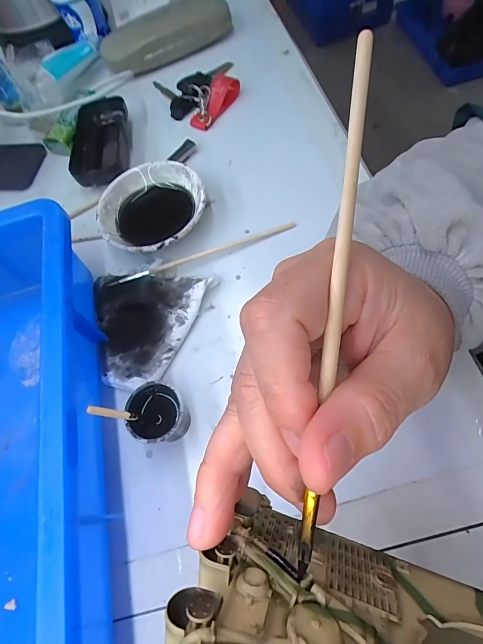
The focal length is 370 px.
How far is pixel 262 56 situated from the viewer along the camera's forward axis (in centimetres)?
40.5

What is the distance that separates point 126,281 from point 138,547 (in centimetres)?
18.8

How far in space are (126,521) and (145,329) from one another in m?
0.13

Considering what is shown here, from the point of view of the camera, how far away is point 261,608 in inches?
3.94

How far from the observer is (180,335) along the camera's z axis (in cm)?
27.9

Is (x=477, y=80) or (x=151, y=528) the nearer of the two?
(x=151, y=528)

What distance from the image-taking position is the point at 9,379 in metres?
0.29

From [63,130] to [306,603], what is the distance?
1.443 ft

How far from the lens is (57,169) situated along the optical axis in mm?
395

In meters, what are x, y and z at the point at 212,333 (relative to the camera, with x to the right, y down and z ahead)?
(-0.023, 0.009, 0.283)

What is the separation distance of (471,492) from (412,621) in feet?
0.44

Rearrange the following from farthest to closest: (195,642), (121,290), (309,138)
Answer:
(309,138)
(121,290)
(195,642)

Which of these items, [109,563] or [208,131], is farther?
[208,131]

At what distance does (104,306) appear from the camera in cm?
29.0

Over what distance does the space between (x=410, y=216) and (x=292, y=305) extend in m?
0.12

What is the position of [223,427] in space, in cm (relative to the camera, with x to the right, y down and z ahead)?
(-0.6, 3.6, 12.6)

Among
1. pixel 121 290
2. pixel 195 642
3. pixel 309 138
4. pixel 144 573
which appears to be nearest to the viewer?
pixel 195 642

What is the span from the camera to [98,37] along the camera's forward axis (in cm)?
44.0

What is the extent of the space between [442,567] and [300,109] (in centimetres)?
39.5

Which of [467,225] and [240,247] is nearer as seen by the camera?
[467,225]

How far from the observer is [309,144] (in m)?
0.38

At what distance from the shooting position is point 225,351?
275mm

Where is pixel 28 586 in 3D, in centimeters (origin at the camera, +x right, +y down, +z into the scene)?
(-12.8, 15.9, 22.3)
